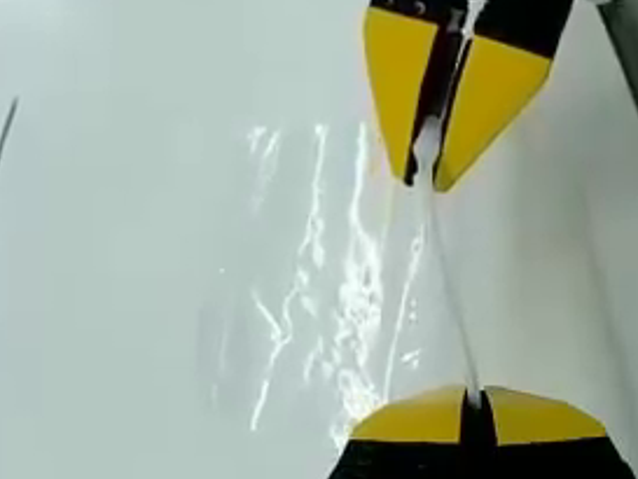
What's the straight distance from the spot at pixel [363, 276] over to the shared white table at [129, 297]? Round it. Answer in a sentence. The Euclidean distance from the spot at pixel [363, 276] to the shared white table at [129, 297] measures 17 cm.
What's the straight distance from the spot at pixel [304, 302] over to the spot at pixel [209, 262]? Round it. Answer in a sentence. The Euclidean distance from the spot at pixel [304, 302] to the spot at pixel [209, 262] measures 7 cm.
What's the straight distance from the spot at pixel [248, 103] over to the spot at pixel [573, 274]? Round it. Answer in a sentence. The Euclidean distance from the spot at pixel [248, 103] to the spot at pixel [573, 274] measures 22 cm.
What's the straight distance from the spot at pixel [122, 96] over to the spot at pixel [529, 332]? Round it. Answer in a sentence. The Euclidean distance from the spot at pixel [122, 96] to the spot at pixel [529, 332] measures 36 cm.
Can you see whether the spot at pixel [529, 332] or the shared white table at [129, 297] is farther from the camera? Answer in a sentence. Between the shared white table at [129, 297] and the spot at pixel [529, 332], the one that lies farther from the camera is the shared white table at [129, 297].
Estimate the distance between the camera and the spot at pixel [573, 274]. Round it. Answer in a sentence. The distance between the lens and the spot at pixel [573, 274] is 20 cm.
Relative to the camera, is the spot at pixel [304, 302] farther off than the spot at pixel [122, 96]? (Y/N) N
